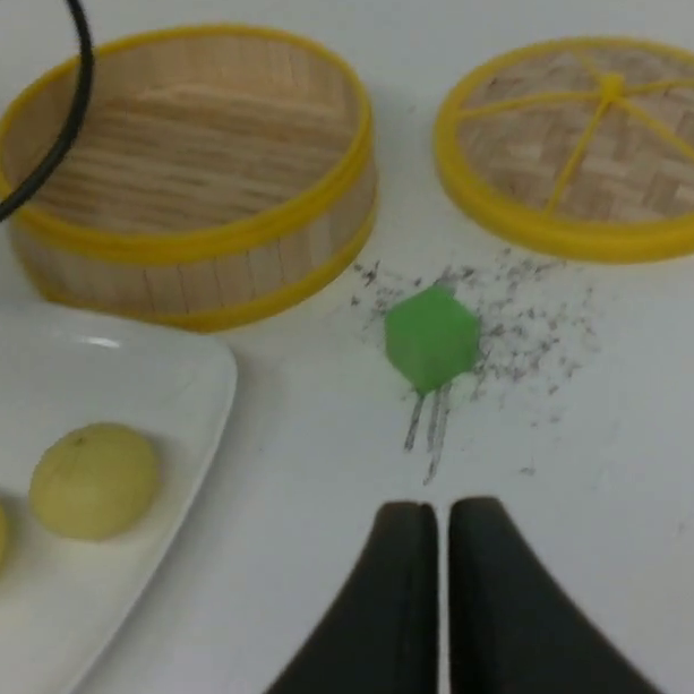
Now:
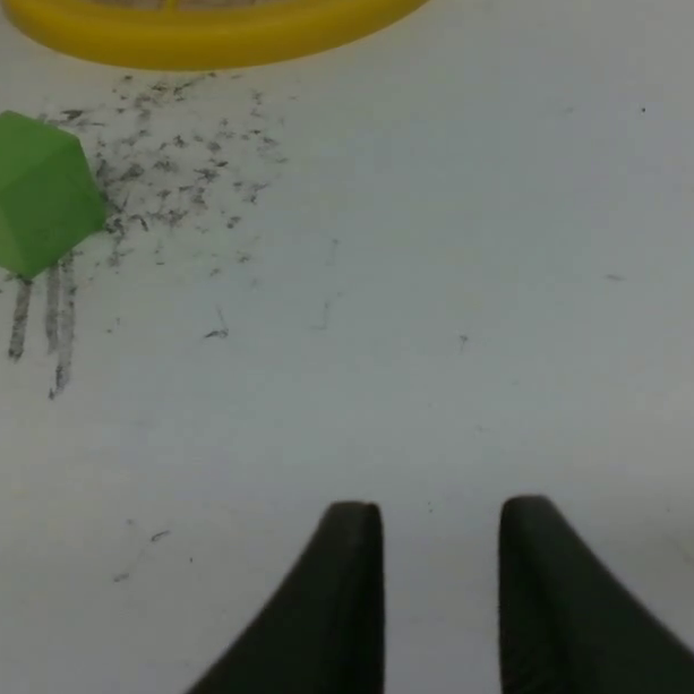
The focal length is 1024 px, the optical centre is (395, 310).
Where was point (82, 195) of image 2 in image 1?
[467, 348]
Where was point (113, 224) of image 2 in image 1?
[479, 368]
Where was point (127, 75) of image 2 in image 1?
[507, 248]
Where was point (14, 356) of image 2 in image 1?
[407, 447]
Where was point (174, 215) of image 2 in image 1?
[517, 373]
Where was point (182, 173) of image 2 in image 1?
[529, 340]
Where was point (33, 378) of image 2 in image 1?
[416, 467]
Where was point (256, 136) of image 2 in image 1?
[582, 324]
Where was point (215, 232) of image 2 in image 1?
[540, 394]
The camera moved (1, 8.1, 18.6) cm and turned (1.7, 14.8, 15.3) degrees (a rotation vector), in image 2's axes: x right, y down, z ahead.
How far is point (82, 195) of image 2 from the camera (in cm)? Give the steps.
Match in image 1: (467, 348)
Lens distortion: small
Without the rotation = (467, 348) rotated by (-1.7, -14.8, -15.3) degrees = (215, 394)
Shift in y = 394 − 195 = 199 px
Pixels from centre = 394 − 310 = 84 px
Depth = (focal length × move down − pixels from centre × move ahead) / shift = (1024 × 8.1 − 84 × 18.6) / 199 = (8294.4 − 1562.4) / 199 = 6732 / 199 = 33.8 cm
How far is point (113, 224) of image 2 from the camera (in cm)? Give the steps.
Match in image 1: (479, 368)
Lens distortion: small
Without the rotation = (479, 368) rotated by (-1.7, -14.8, -15.3) degrees = (232, 410)
Shift in y = 410 − 224 = 186 px
Pixels from centre = 410 − 310 = 100 px
Depth = (focal length × move down − pixels from centre × move ahead) / shift = (1024 × 8.1 − 100 × 18.6) / 186 = (8294.4 − 1860) / 186 = 6434.4 / 186 = 34.6 cm
